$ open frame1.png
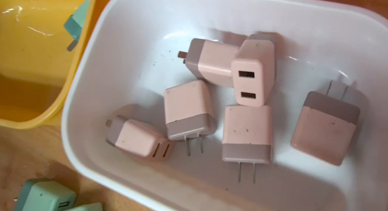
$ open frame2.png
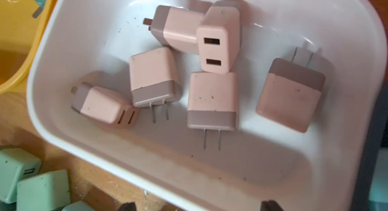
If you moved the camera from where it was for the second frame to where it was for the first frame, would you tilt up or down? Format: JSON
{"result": "up"}

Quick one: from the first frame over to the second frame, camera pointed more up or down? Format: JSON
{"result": "down"}

